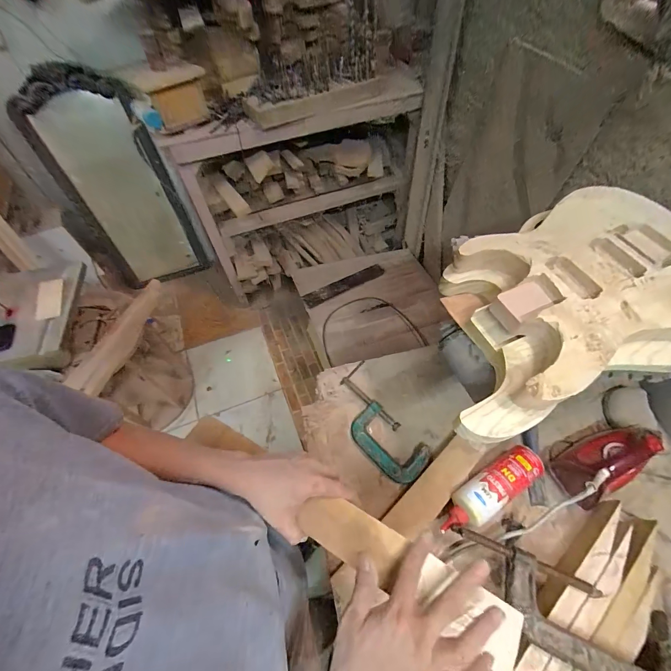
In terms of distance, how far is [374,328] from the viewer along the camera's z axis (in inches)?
50.37

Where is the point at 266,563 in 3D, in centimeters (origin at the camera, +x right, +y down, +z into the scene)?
(-7.9, 26.3, 36.8)

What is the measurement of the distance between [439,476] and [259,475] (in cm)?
38.4

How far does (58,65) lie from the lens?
1014 millimetres

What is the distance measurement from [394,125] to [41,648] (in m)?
1.483

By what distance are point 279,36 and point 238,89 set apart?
0.177 meters

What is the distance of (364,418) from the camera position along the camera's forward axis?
709mm

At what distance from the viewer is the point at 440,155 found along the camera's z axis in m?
1.308

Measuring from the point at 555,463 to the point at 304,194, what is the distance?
3.997ft

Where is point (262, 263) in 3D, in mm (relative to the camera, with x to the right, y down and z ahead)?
(-339, -333, 1483)

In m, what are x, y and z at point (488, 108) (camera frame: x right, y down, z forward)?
(0.531, -0.787, 1.107)

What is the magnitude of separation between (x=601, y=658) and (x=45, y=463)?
2.366 feet

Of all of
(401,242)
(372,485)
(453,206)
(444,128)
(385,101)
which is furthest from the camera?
(401,242)

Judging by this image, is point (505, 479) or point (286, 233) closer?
point (505, 479)

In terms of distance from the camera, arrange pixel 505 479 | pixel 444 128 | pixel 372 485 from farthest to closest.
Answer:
pixel 444 128, pixel 372 485, pixel 505 479

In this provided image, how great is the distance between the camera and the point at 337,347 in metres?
1.276

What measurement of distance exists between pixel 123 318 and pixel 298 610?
988mm

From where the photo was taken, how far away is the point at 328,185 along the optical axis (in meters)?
1.410

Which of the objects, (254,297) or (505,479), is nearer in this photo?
(505,479)

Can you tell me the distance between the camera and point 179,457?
395 mm

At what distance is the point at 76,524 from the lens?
0.195 meters

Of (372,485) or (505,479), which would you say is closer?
(505,479)

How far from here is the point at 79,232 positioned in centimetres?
140.1
